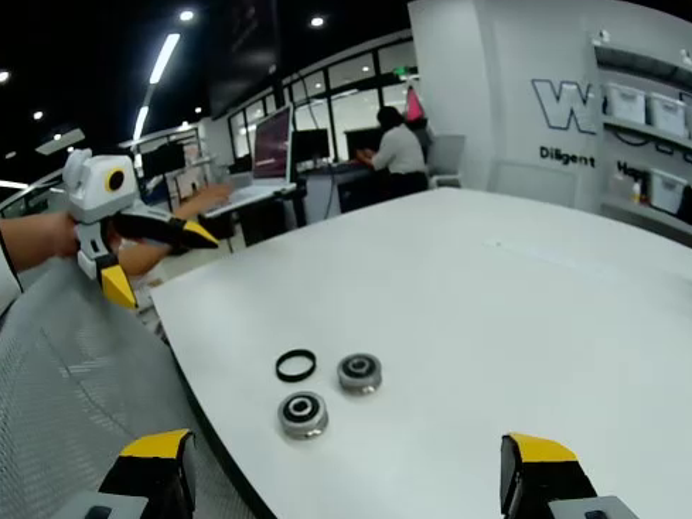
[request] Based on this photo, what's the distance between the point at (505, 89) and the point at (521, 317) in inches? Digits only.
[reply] 99.6
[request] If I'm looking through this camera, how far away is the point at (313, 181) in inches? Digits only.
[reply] 85.9
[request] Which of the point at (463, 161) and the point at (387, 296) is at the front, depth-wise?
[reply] point at (387, 296)
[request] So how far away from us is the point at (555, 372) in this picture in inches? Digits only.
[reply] 9.3
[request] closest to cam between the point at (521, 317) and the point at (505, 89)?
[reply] point at (521, 317)
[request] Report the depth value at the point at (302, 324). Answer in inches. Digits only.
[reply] 14.9
